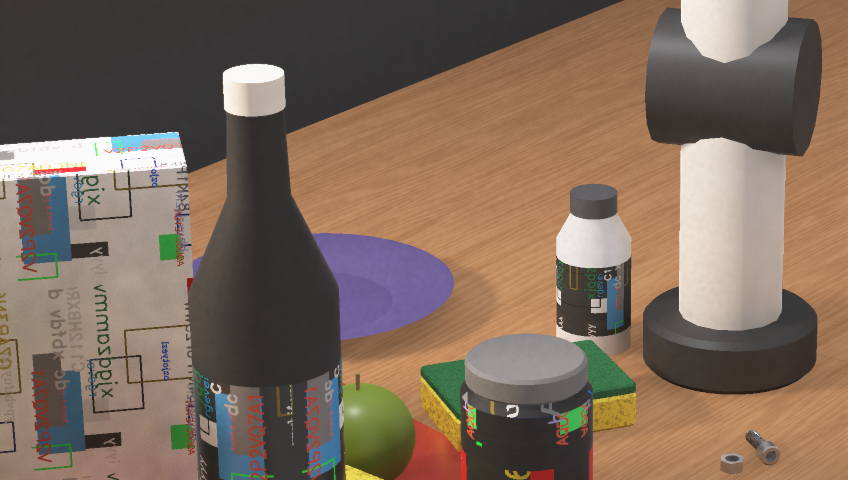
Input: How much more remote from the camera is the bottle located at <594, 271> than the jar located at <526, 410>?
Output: about 0.9 ft
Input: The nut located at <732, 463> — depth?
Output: about 5.3 ft
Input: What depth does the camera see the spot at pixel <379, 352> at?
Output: about 5.9 ft
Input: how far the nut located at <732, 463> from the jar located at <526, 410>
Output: about 0.6 ft
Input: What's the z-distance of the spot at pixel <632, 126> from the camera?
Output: about 7.2 ft
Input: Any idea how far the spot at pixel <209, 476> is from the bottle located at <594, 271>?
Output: about 1.4 ft
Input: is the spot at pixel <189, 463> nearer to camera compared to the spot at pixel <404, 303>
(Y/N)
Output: Y
